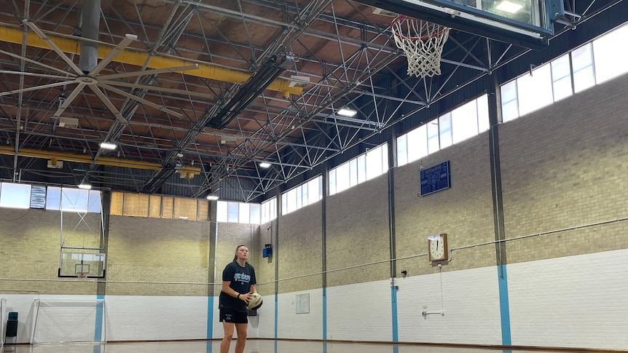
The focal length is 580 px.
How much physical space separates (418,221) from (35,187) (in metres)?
22.0

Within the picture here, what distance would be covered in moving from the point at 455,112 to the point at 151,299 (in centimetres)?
2149

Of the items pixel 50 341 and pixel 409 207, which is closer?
pixel 409 207

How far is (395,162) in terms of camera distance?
79.9 feet

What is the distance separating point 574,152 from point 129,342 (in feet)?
83.2

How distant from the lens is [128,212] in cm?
3472

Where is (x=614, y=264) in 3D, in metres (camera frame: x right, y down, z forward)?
(7.66, 2.25, 14.84)

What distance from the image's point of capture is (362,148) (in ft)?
88.8

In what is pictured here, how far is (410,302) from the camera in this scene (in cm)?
2212

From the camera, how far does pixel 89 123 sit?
2806 centimetres

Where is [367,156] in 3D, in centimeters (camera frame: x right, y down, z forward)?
(246, -94, 2670)

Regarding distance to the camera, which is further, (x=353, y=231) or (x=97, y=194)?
(x=97, y=194)

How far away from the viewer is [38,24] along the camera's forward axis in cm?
1880

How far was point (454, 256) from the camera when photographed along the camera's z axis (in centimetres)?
2034

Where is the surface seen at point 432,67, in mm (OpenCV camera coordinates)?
(3113, -2873, 15305)

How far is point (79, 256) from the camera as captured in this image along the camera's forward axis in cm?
3269

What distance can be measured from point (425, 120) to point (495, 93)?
150 inches

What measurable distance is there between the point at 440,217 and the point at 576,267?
19.8 feet

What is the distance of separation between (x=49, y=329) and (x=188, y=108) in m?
14.8

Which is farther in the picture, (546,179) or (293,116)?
(293,116)

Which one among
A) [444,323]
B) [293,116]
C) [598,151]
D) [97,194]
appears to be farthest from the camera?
[97,194]

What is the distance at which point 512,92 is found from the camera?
61.9 ft

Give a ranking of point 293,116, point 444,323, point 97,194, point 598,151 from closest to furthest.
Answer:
point 598,151, point 444,323, point 293,116, point 97,194
